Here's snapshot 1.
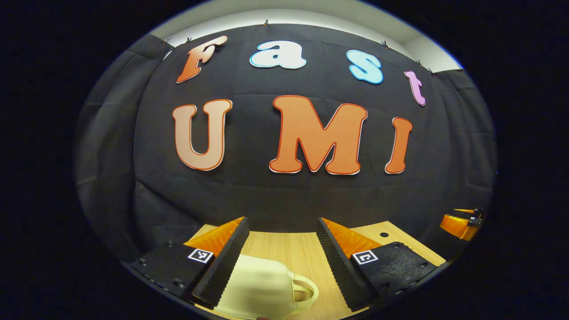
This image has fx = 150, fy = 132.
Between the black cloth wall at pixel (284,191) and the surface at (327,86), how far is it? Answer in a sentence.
I'd say 0.422 m.
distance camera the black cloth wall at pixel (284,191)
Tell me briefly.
Depth: 0.488 m.
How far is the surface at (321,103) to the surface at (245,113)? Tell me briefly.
Best guess: 0.235 m.
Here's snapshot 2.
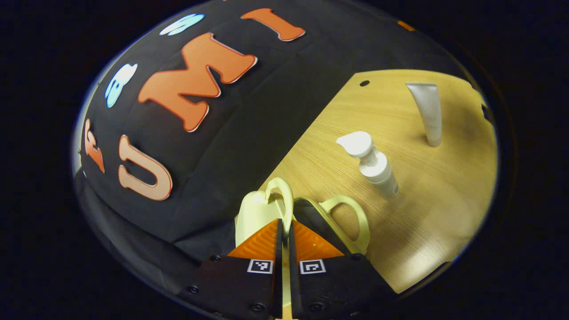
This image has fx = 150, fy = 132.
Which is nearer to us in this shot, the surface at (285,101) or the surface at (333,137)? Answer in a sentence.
That's the surface at (333,137).
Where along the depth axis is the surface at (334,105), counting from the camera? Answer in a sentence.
It's roughly 0.458 m from the lens.
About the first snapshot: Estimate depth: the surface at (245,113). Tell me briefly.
0.405 m from the camera.
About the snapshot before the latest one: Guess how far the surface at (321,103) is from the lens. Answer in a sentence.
The camera is 0.387 m from the surface at (321,103).
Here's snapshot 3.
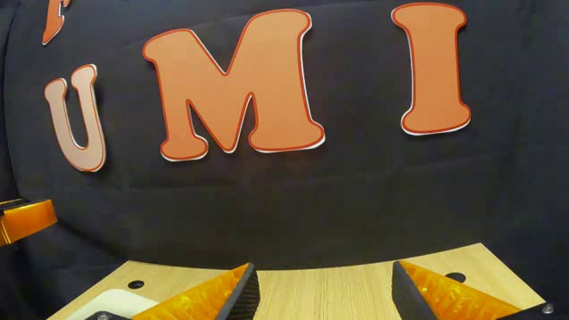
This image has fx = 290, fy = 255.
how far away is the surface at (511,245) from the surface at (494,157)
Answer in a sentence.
The distance is about 0.328 m.
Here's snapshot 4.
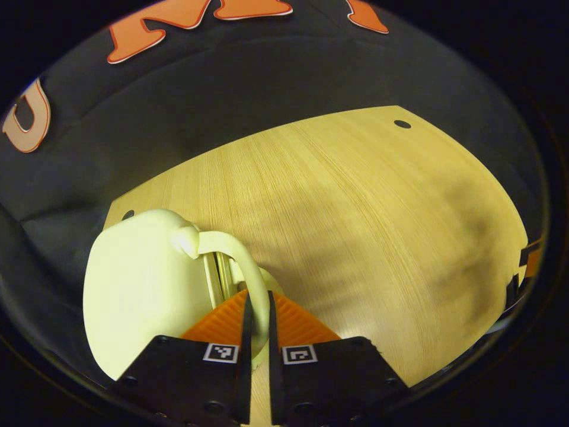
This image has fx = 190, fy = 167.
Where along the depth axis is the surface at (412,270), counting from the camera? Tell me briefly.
Close to 0.205 m.
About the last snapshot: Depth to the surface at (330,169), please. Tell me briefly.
0.330 m, roughly.
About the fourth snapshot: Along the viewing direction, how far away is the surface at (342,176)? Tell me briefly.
0.318 m.
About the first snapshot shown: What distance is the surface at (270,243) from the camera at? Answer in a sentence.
It's roughly 0.549 m from the lens.
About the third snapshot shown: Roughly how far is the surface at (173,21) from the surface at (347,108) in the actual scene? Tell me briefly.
Roughly 0.435 m.
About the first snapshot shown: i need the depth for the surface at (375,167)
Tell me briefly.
About 0.464 m from the camera.
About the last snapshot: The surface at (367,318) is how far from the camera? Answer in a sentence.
The depth is 0.179 m.
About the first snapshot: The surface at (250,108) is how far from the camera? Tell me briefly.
Around 0.401 m.
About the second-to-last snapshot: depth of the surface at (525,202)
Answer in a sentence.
The depth is 0.554 m.
